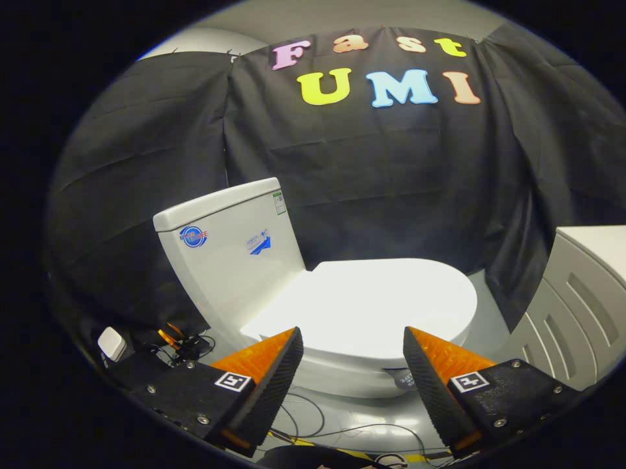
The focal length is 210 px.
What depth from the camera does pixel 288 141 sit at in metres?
1.10

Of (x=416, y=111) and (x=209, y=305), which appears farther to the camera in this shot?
(x=416, y=111)

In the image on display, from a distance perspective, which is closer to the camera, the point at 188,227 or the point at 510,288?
the point at 188,227

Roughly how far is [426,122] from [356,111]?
1.241ft

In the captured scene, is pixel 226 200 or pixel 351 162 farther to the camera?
pixel 351 162

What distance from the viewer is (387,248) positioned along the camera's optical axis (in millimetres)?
1084

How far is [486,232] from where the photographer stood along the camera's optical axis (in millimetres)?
904

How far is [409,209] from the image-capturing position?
99.3 cm

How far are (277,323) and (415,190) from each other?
37.04 inches

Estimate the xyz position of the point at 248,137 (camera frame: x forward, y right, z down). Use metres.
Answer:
(1.141, -0.426, -0.666)

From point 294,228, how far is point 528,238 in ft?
4.21

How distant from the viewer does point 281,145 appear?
111.5 cm

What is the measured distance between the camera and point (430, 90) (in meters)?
0.77

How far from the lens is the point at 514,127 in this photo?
22.62 inches

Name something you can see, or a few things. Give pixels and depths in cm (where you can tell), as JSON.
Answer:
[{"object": "white cabinet", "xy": [588, 293]}, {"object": "white toilet", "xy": [301, 305]}, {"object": "tank", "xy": [229, 251], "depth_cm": 40.5}, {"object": "floor", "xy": [386, 417]}]

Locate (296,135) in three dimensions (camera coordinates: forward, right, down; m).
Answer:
(1.081, -0.121, -0.634)

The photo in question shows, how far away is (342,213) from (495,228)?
88.3cm

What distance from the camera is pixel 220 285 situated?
37.5cm
